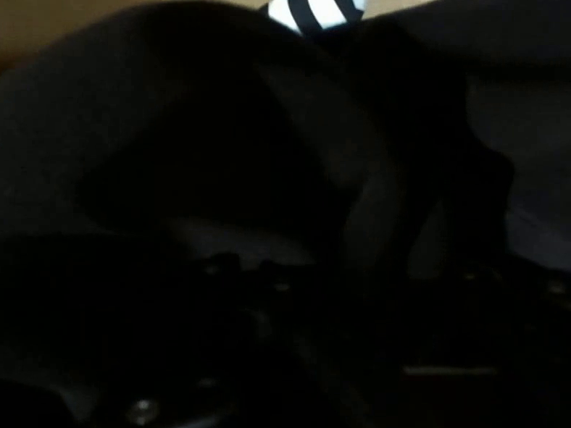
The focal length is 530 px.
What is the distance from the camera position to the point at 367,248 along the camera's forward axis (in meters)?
0.133

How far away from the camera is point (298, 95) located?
0.145 metres

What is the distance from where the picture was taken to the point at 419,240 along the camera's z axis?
0.137 metres

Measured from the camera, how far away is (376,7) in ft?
0.980

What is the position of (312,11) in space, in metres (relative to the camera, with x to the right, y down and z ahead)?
(0.011, -0.083, 0.216)

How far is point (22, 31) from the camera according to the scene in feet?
0.734

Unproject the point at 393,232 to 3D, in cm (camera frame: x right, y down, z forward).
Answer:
(2.8, 0.5, 13.4)

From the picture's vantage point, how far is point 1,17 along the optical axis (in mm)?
213

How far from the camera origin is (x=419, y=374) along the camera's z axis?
0.085m

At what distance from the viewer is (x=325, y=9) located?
213 mm

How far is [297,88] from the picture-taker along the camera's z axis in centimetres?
14.5

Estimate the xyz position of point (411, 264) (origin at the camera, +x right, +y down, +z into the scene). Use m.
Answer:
(0.032, 0.013, 0.133)
